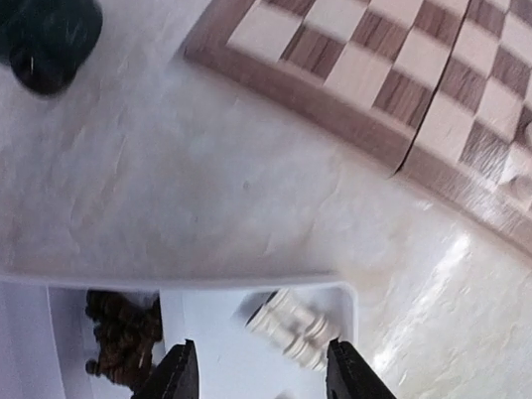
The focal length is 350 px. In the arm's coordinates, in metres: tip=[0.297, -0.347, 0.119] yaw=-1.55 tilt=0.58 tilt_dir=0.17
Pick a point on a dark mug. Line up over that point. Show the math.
Dark mug: at (28, 13)
Spot straight below the gripper: (277, 297)
Offset right in the image ≈ -0.133 m
Offset up in the image ≈ 0.160 m
Image right, in the arm's axes = (cos(yaw), sin(yaw)) = (cos(-1.55), sin(-1.55)) = (0.021, -1.000)
Image up, in the arm's axes = (-sin(yaw), cos(yaw)) = (1.000, 0.021)
Move = offset right * image right + offset up * image up = -0.133 * (0.021, -1.000) + 0.160 * (1.000, 0.021) = (0.157, 0.136) m
Goal = tip + move = (0.297, -0.347) + (0.157, 0.136) = (0.454, -0.211) m
Distance to move = sqrt(0.157^2 + 0.136^2) = 0.208 m
Lined up before the move (within 0.02 m)? 0.208 >= 0.02, so no
